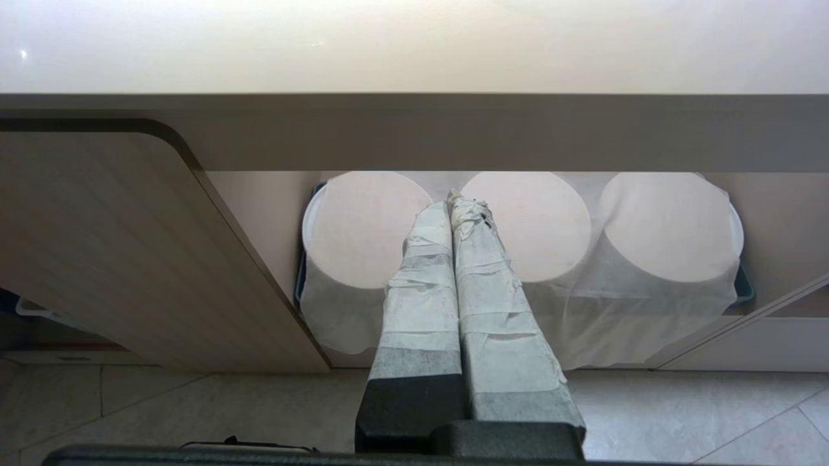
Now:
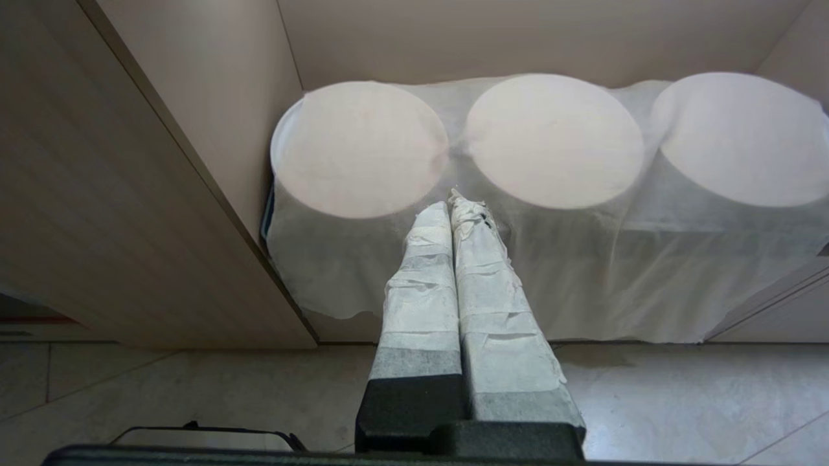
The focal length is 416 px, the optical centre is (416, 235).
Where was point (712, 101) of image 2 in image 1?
[647, 191]
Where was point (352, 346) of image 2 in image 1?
[358, 370]
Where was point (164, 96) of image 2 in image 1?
[246, 229]
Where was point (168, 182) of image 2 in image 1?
[239, 274]
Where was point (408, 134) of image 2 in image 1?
[409, 216]
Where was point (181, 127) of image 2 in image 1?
[254, 245]
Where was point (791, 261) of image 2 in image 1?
[704, 317]
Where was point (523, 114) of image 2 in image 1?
[499, 201]
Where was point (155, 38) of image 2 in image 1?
[243, 194]
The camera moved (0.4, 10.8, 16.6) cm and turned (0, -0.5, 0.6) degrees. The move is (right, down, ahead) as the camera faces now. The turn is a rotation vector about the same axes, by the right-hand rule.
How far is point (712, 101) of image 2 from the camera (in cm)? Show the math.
Match in image 1: (647, 191)
Lens distortion: small
Corrected for the turn = (647, 191) rotated by (0, 0.5, -0.6) degrees = (651, 188)
Disparity in y = 188 − 101 = 87 px
Pixels from centre = 188 − 235 = -47 px
Depth = (focal length × move down − pixels from centre × move ahead) ÷ disparity = (416 × 10.8 − (-47) × 16.6) ÷ 87 = (4492.8 − (-780.2)) ÷ 87 = 5273 ÷ 87 = 60.6 cm
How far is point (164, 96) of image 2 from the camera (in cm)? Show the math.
Match in image 1: (246, 229)
Lens distortion: small
Corrected for the turn = (246, 229) rotated by (0, 0.5, -0.6) degrees = (250, 231)
Disparity in y = 231 − 96 = 135 px
Pixels from centre = 231 − 235 = -4 px
Depth = (focal length × move down − pixels from centre × move ahead) ÷ disparity = (416 × 10.8 − (-4) × 16.6) ÷ 135 = (4492.8 − (-66.4)) ÷ 135 = 4559.2 ÷ 135 = 33.8 cm
